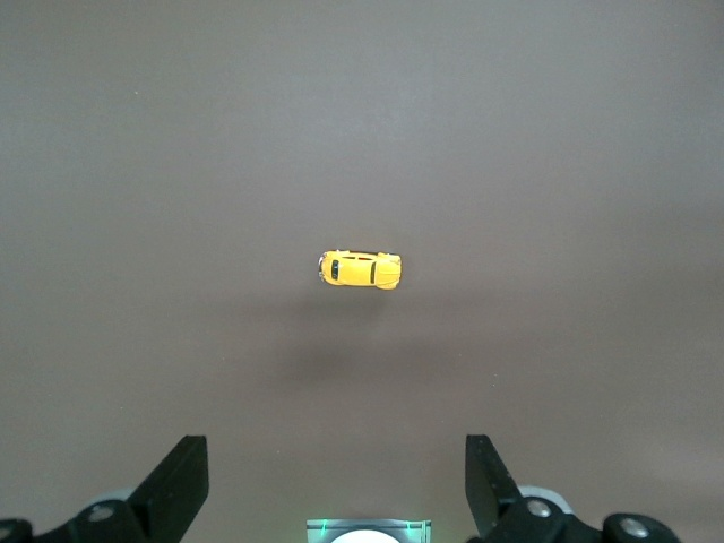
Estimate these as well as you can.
The separation between the fingertips and the yellow beetle car at pixel x=343, y=268 measures 41.2 centimeters.
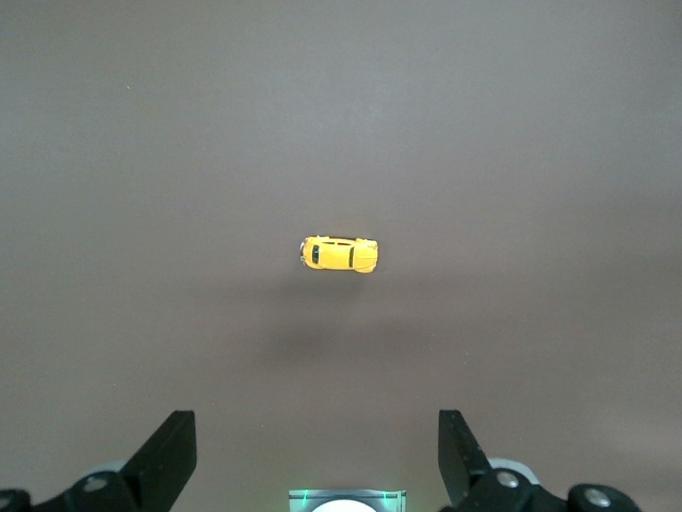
The separation between the fingertips and the yellow beetle car at pixel x=323, y=253 measures 41.2 centimeters.
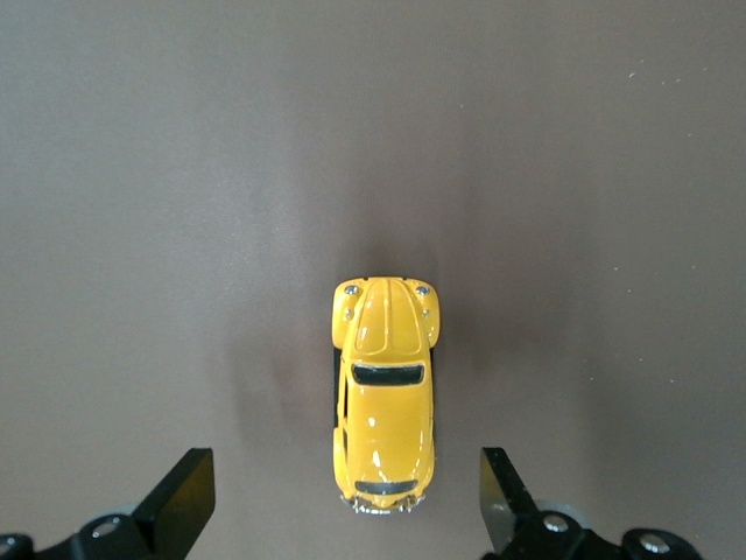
The separation between the fingertips and the yellow beetle car at pixel x=385, y=315 measures 5.8 centimeters.
